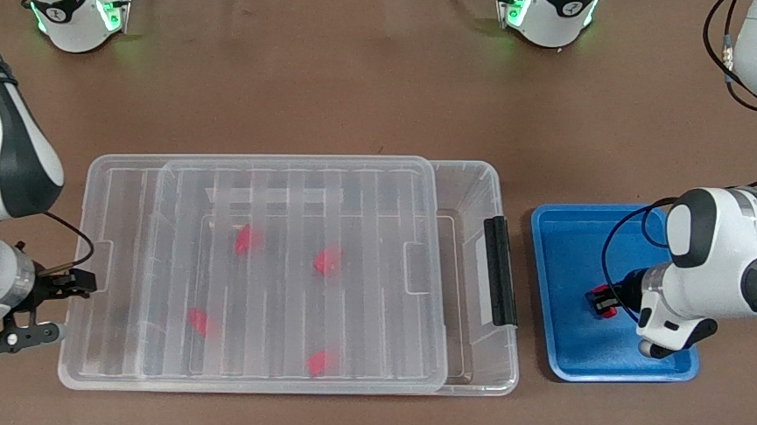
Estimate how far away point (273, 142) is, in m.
1.214
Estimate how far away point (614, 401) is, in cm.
102.1
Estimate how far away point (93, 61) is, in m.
1.293
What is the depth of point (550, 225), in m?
1.130
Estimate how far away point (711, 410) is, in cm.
101.0
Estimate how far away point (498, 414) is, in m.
1.015
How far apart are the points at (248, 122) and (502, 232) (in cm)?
58.3
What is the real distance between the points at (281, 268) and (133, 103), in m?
0.577
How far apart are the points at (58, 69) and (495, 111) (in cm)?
96.7
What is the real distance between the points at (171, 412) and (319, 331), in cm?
34.5
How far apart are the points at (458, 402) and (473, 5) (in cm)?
88.8
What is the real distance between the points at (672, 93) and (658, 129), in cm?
10.2
